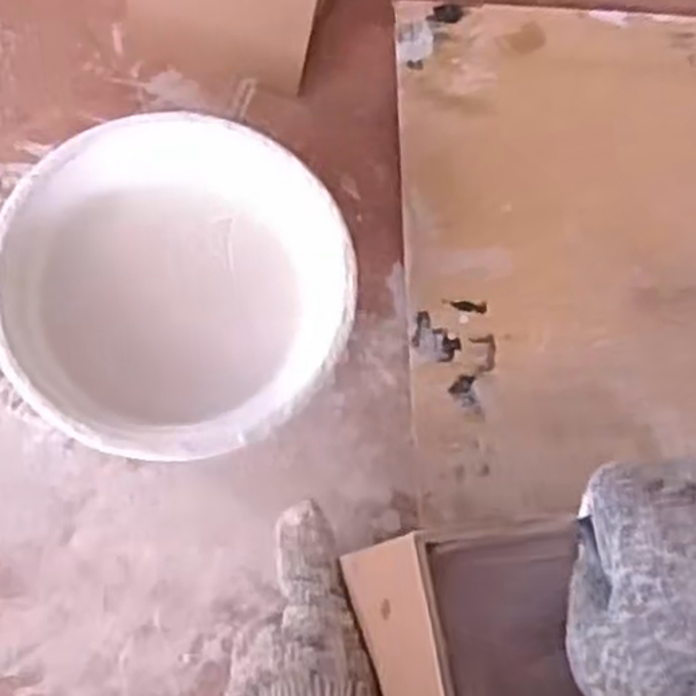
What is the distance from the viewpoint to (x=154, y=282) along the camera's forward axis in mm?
471

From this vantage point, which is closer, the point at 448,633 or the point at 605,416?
the point at 448,633

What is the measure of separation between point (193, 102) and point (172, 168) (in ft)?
0.28

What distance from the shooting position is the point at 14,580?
1.488 ft

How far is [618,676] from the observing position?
0.30 m

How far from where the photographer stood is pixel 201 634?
461 mm

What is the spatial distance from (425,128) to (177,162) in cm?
15.2

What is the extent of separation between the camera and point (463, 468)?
1.634ft

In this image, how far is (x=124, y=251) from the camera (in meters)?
0.47

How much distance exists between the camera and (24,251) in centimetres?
44.6

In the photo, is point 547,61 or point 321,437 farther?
point 547,61

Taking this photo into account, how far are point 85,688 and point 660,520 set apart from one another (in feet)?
0.91

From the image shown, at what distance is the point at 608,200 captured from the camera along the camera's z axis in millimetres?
552

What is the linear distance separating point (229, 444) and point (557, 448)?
177 mm

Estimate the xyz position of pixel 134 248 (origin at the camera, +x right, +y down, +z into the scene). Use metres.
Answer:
(-0.108, -0.050, 0.467)

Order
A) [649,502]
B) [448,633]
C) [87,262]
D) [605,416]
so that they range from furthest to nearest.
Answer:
1. [605,416]
2. [87,262]
3. [448,633]
4. [649,502]

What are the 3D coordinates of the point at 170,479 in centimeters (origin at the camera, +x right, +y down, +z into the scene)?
(-8.9, 6.5, 47.5)

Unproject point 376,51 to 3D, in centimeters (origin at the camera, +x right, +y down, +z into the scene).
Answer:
(1.6, -17.7, 56.1)

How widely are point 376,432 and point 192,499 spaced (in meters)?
0.10

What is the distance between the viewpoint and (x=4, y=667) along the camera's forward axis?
0.44 m

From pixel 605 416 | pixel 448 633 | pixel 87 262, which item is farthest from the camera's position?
pixel 605 416

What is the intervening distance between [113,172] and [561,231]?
0.25 meters
